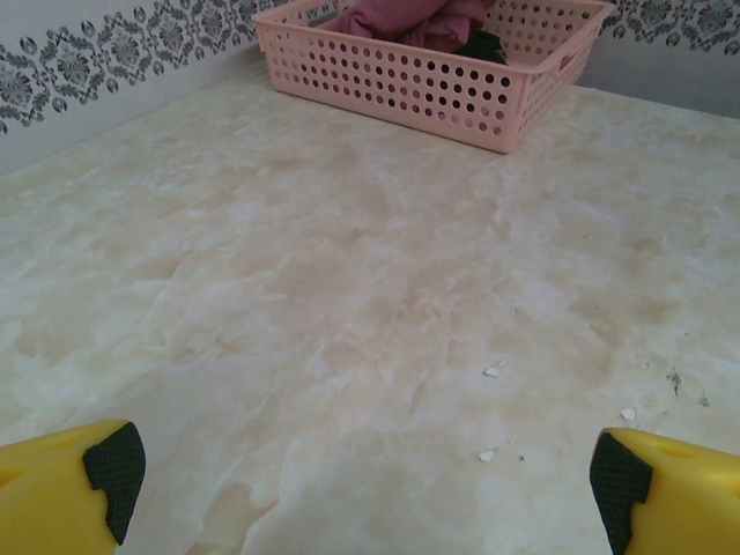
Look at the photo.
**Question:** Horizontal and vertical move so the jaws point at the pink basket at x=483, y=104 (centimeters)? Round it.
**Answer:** Just 11 centimetres right and 4 centimetres up.

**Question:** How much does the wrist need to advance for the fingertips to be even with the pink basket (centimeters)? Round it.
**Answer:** Something like 37 centimetres.

